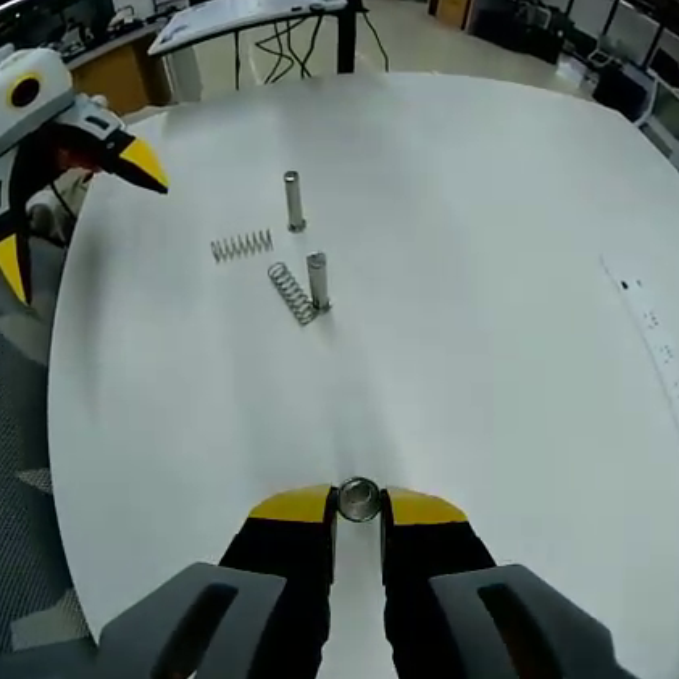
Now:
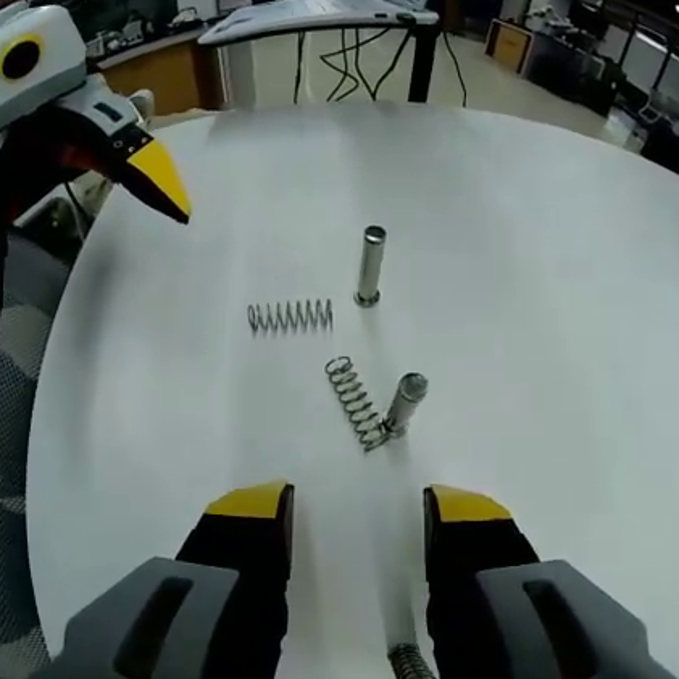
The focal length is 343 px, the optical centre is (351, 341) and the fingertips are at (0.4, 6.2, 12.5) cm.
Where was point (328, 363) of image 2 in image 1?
[269, 269]
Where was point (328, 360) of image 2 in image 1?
[269, 267]
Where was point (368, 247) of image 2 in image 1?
[288, 186]
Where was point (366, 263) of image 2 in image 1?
[289, 198]
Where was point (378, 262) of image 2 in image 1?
[297, 196]
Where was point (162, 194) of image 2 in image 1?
[148, 176]
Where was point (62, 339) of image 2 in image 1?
[68, 304]
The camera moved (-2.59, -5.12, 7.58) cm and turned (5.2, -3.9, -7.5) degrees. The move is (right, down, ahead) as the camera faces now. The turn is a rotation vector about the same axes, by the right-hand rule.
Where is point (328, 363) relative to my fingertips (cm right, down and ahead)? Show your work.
Match in image 1: (269, 269)
Lens distortion: small
Corrected for the turn = (269, 269) rotated by (-5.2, 3.9, 7.5) degrees = (302, 293)
Disparity in y = 293 - 363 = -70 px
Pixels from centre = 293 - 341 = -48 px
Depth = (focal length × move down - pixels from centre × move ahead) / disparity = (343 × (-5.12) - (-48) × 7.58) / (-70) = (-1756.16 - (-363.84)) / (-70) = -1392.32 / (-70) = 19.9 cm
Right of the camera = (x - centre x) × depth / focal length = (328 - 351) × 19.9 / 343 = -1.3 cm
Down from the camera = (y - centre y) × depth / focal length = (363 - 341) × 19.9 / 343 = 1.3 cm
Offset = (right, down, depth) - fingertips = (-1.3, 1.3, 19.9) - (0.4, 6.2, 12.5) = (-1.7, -4.9, 7.4) cm
Between the fingers? no
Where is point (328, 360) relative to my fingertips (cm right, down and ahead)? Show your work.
Match in image 1: (269, 267)
Lens distortion: small
Corrected for the turn = (269, 267) rotated by (-5.2, 3.9, 7.5) degrees = (302, 291)
Disparity in y = 291 - 360 = -69 px
Pixels from centre = 291 - 341 = -50 px
Depth = (focal length × move down - pixels from centre × move ahead) / disparity = (343 × (-5.12) - (-50) × 7.58) / (-69) = (-1756.16 - (-379)) / (-69) = -1377.16 / (-69) = 20.0 cm
Right of the camera = (x - centre x) × depth / focal length = (328 - 351) × 20.0 / 343 = -1.3 cm
Down from the camera = (y - centre y) × depth / focal length = (360 - 341) × 20.0 / 343 = 1.1 cm
Offset = (right, down, depth) - fingertips = (-1.3, 1.1, 20.0) - (0.4, 6.2, 12.5) = (-1.7, -5.1, 7.5) cm
Between the fingers? no
